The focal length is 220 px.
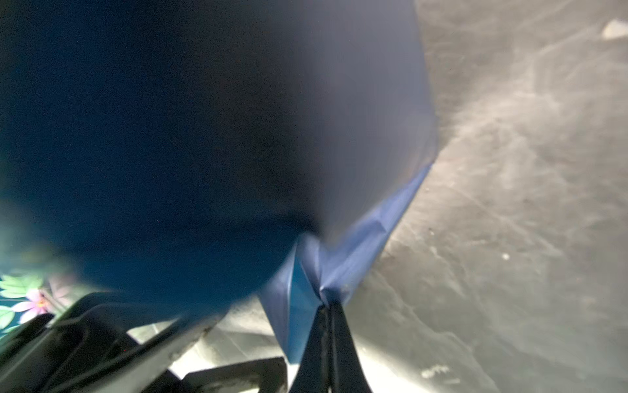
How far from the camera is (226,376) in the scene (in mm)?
124

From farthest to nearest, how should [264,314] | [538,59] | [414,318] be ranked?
[264,314] → [414,318] → [538,59]

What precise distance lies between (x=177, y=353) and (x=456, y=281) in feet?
0.36

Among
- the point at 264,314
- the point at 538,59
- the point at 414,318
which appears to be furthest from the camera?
the point at 264,314

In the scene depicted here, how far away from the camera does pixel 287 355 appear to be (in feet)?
0.36

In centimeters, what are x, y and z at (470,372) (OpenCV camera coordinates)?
(5.3, 6.5, 8.2)

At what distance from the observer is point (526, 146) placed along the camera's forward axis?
0.07 metres

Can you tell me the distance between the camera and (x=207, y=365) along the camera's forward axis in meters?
0.17

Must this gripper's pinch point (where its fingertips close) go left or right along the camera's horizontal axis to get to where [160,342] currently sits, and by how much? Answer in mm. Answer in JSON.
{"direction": "left", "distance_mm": 62}

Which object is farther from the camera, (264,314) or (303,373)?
(264,314)

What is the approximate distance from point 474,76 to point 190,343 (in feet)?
0.45

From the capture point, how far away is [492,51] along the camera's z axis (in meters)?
0.07

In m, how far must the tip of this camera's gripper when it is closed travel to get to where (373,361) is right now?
0.03

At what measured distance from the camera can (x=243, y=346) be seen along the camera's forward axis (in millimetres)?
146

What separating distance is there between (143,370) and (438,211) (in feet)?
0.39

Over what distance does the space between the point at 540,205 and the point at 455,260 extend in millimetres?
30

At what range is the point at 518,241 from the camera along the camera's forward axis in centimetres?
7.0

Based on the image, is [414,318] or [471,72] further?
[414,318]

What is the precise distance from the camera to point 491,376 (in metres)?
0.08

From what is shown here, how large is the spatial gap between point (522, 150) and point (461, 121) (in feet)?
0.06

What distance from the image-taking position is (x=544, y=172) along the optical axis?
6.4 centimetres

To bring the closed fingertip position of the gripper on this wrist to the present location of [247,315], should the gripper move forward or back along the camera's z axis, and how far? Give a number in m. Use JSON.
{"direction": "forward", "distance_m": 0.045}

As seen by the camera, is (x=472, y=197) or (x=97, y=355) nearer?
(x=472, y=197)

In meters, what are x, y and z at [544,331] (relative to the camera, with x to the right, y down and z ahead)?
(0.069, 0.043, 0.070)

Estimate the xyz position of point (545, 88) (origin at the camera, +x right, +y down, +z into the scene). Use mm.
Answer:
(61, -27, 61)

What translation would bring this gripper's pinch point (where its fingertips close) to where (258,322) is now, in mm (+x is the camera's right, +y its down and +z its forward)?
(-42, 26, 41)

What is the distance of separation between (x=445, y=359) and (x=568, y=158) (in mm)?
78
